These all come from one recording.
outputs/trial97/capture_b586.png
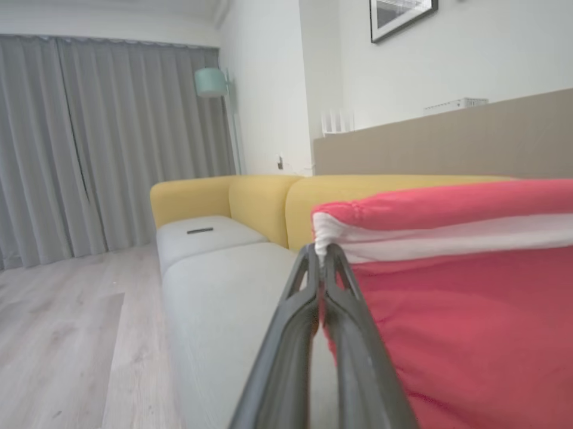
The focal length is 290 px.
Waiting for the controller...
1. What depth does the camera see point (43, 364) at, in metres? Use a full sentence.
Seen from the camera, point (43, 364) lies at a depth of 1.28 m.
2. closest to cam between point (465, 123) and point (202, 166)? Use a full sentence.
Checking point (465, 123) against point (202, 166), the one with less depth is point (465, 123).
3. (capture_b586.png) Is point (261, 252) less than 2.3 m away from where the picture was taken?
Yes
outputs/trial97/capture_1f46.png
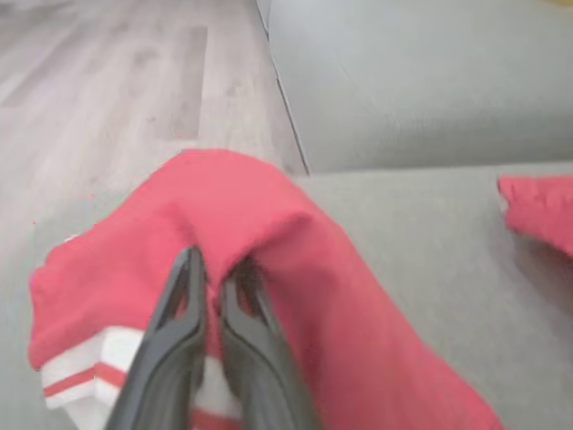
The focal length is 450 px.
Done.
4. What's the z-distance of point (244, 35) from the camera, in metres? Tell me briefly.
The scene depth at point (244, 35) is 2.08 m.
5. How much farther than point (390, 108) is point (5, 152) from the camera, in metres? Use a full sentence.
The depth gap between point (390, 108) and the farther point (5, 152) is 0.53 m.
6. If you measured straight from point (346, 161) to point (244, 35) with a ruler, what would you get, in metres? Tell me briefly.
The distance from point (346, 161) to point (244, 35) is 1.61 m.
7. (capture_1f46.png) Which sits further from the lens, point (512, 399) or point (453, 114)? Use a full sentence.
From the camera's viewpoint, the farther of point (453, 114) and point (512, 399) is point (453, 114).
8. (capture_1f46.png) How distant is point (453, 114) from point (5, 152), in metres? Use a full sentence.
The direct distance between point (5, 152) and point (453, 114) works out to 1.16 m.
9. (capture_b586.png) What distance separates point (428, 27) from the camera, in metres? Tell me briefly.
The camera is separated from point (428, 27) by 1.26 m.
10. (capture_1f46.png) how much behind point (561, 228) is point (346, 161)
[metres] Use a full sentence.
From the camera, point (346, 161) is more distant than point (561, 228) by 0.41 m.
